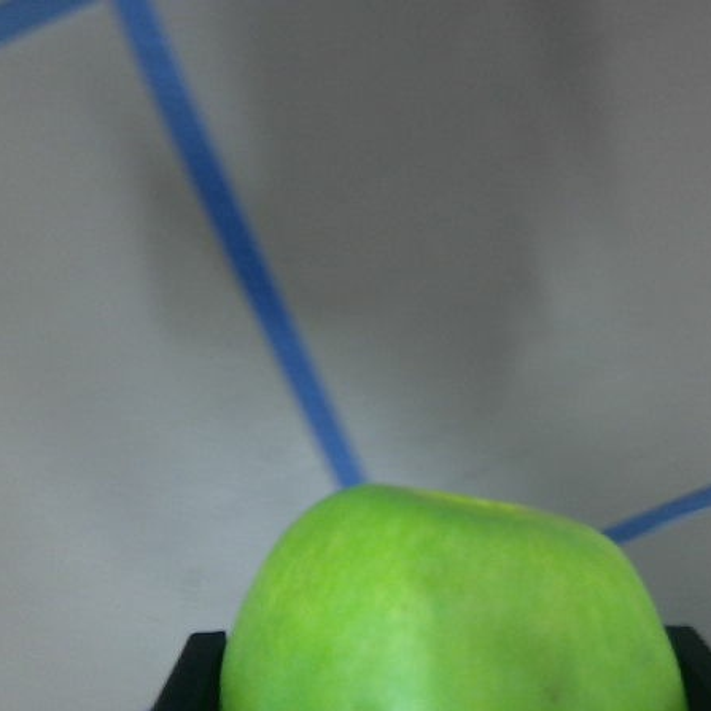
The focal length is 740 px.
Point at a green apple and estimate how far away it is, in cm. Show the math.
Location: (419, 627)
Edge pixels: (234, 624), (660, 624)
Apparent size = 660 - 234 = 426 px
Physical size ≈ 8.3 cm
Distance from the camera = focal length × physical size / apparent size = 740 × 8.3 / 426 = 14.4 cm
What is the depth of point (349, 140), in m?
0.22
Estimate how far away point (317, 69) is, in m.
0.21
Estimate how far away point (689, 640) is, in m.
0.14
